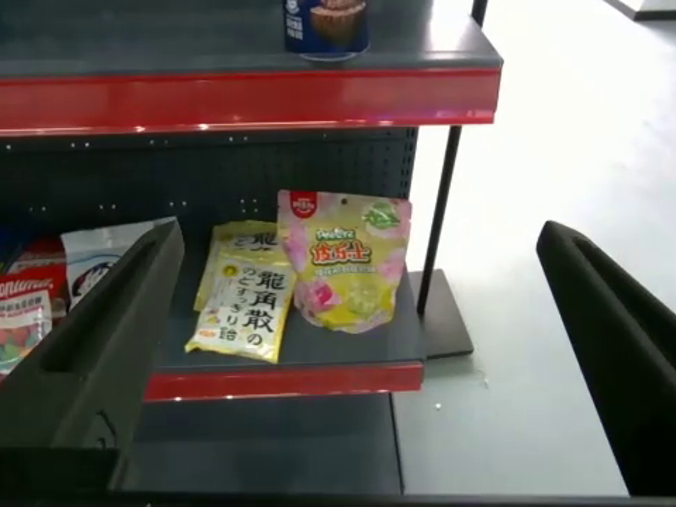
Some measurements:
(1) Quick sanity check: pixel 383,224 more than 0.3 meters out from the camera? Answer yes or no.
Solution: Yes.
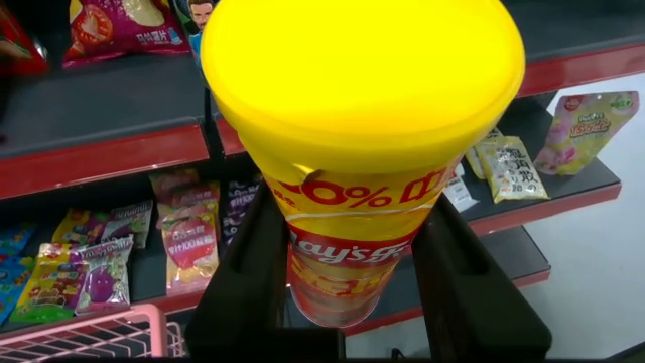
(2) Quick sanity check: pixel 27,133 more than 0.8 meters out from the camera? Answer yes or no.
Solution: No.
